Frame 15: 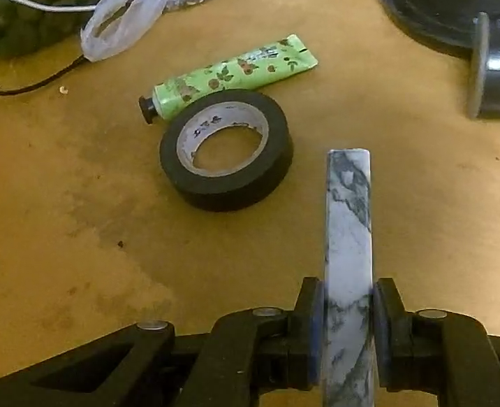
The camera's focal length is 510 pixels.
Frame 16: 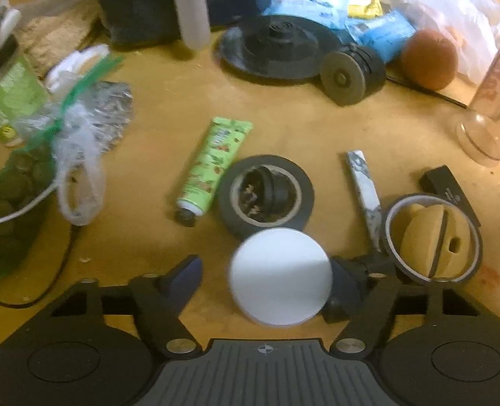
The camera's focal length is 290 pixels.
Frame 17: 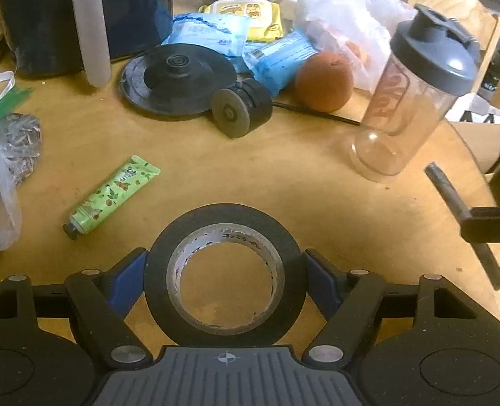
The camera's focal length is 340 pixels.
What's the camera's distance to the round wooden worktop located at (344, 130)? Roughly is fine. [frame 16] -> 23 cm
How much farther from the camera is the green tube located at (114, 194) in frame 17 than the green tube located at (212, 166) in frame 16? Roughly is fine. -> 7 cm
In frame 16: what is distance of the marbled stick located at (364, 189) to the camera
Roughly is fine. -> 20 cm
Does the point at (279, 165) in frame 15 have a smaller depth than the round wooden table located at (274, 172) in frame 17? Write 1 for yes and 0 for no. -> 1
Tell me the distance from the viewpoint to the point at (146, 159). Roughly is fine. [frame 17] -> 32 cm
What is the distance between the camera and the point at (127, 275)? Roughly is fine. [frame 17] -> 11 cm
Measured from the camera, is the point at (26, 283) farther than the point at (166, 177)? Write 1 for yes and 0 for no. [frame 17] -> 0
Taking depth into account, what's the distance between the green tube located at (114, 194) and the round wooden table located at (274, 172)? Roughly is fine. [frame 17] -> 16 cm
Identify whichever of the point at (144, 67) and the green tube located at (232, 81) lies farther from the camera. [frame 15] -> The point at (144, 67)
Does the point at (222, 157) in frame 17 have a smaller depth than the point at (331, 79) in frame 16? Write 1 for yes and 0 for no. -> 0
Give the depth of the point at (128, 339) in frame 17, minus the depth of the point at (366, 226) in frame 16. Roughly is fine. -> -13 cm
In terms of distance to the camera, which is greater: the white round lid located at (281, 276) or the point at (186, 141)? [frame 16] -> The point at (186, 141)
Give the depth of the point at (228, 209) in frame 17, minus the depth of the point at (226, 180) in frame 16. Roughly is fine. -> -6 cm
